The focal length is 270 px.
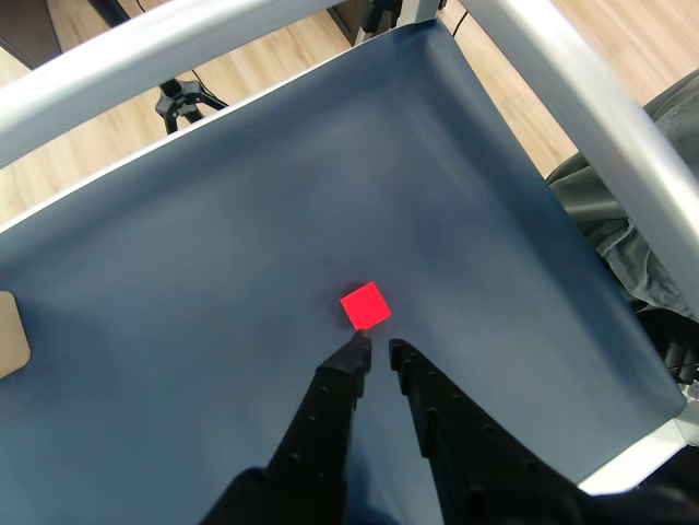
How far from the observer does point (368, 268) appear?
0.177 m

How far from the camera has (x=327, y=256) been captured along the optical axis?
0.177 metres

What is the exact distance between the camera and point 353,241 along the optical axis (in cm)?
17.9

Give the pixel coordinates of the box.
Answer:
(12,334)

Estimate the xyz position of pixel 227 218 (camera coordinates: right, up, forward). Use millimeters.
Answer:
(-75, 29, 178)

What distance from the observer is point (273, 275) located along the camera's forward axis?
0.175 meters

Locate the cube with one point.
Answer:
[366, 305]

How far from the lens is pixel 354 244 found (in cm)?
17.9

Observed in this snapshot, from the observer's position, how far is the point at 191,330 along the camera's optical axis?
0.554ft

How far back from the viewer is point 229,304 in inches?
6.75

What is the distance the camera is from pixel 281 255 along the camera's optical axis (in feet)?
0.578

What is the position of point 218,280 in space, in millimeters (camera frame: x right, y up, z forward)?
(-79, -12, 173)
